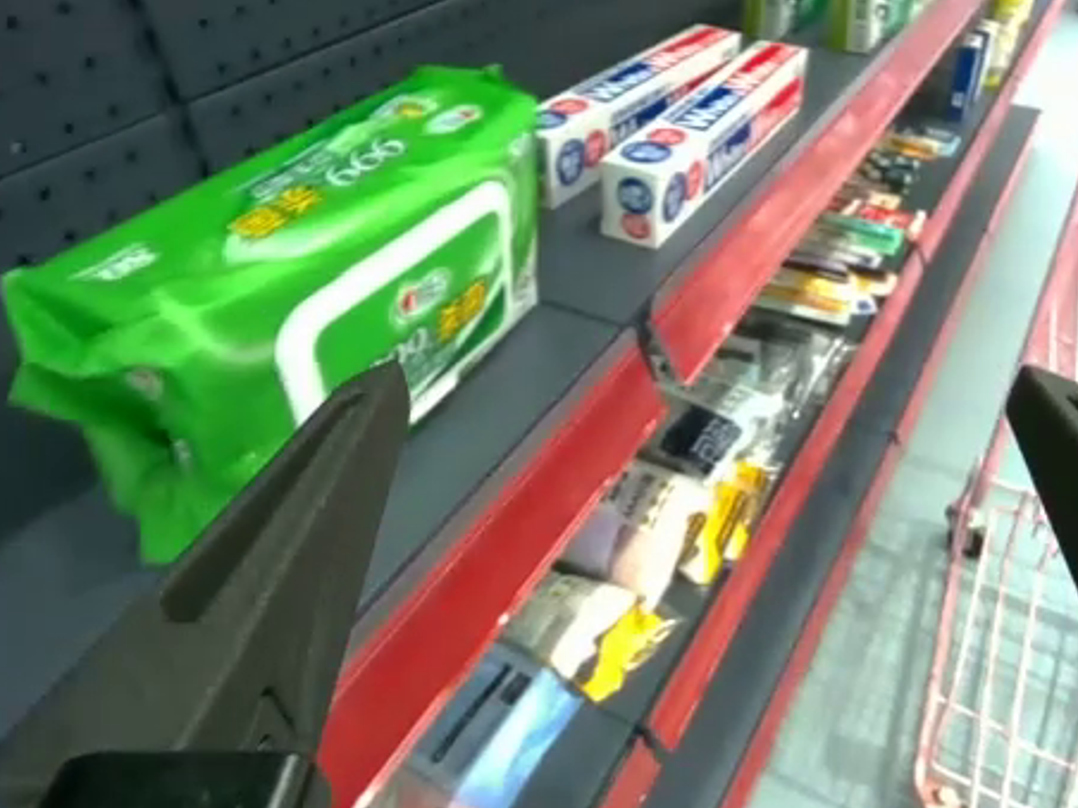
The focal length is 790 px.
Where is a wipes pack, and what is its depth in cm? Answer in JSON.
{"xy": [285, 291], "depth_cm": 23.8}
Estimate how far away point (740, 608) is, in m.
0.790
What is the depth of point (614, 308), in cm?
38.3
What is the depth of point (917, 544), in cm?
142.5
